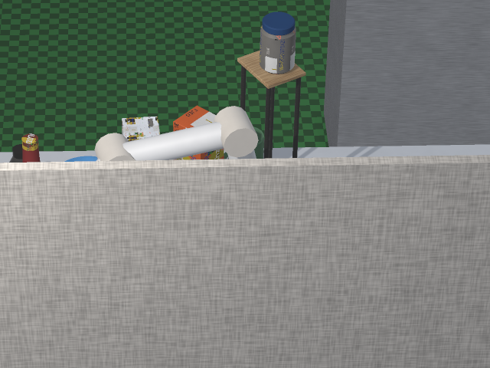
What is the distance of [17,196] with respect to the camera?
2.97m

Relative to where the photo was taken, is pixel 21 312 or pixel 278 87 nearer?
pixel 21 312

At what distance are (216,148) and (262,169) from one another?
1.323 ft

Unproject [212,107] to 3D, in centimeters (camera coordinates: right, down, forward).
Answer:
(-8.8, -20.5, 512.1)

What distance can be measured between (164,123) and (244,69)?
1540 mm

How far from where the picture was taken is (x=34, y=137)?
346.3 centimetres

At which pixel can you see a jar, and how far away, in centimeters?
(277, 43), 344.2 centimeters

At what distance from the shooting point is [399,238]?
306.9 cm

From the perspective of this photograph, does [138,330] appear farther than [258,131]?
No

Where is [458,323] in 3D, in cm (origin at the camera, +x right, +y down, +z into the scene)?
(35.9, 23.4, 319.4)

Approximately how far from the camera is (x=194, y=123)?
3.58 meters

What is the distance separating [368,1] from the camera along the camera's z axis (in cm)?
452.0

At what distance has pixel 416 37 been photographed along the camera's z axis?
459.1cm

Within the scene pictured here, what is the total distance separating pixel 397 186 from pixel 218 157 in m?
0.69

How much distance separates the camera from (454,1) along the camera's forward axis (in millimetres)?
4533

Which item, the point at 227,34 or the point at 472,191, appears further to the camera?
the point at 227,34

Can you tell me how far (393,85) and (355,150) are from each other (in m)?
0.87

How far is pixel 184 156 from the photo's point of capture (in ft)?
11.06
